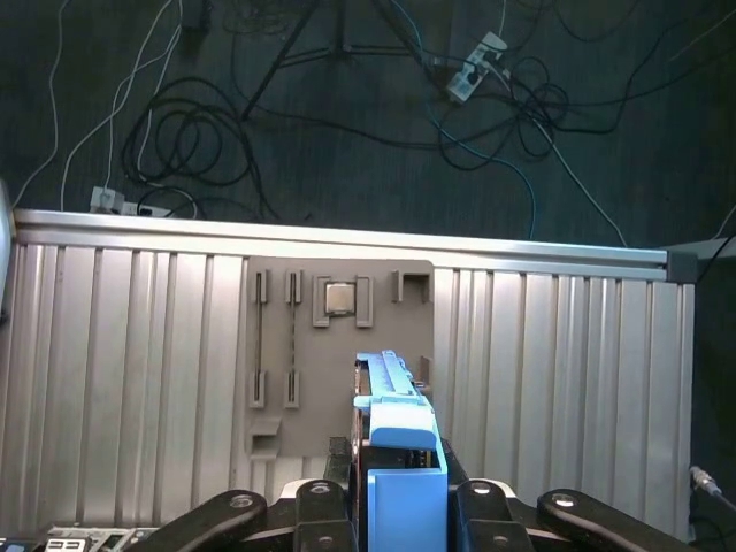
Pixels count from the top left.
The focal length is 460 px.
How far apart, point to point, are the disk at (397, 401) and the slatted table at (125, 381)? A rough figure will do. Don't use digits.
Answer: four hundred fifty-nine millimetres
what is distance of the disk at (397, 401) to the camera
A rough figure will do. Don't use digits.
Answer: one hundred thirty-three millimetres
The slatted table at (125, 381) — depth? A rough figure will do. Don't use digits.
Answer: four hundred ninety-four millimetres
Which object lies further away from the lens, the point at (285, 530) or the point at (612, 377)?
Answer: the point at (612, 377)
What distance separates the point at (599, 437) from the camera? A rough figure will do. Don't use digits.
Answer: five hundred thirty-five millimetres
Which is further off, the point at (412, 68) or the point at (32, 238)?
Answer: the point at (412, 68)
